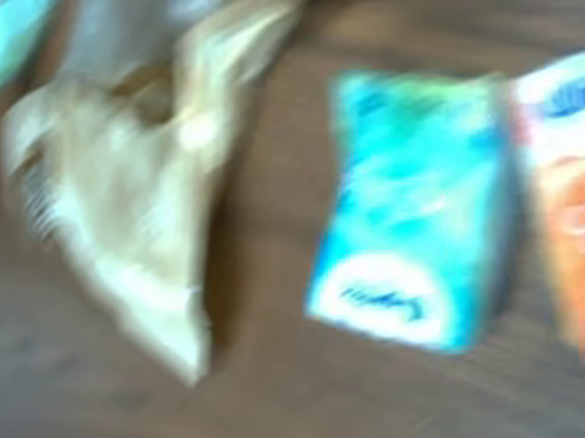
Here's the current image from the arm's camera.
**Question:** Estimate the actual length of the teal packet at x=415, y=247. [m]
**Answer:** close to 0.073 metres

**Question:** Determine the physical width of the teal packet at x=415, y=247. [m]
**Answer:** I'd put it at 0.048 metres.

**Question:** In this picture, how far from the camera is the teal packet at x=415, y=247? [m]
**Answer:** The teal packet at x=415, y=247 sits about 0.188 metres away.

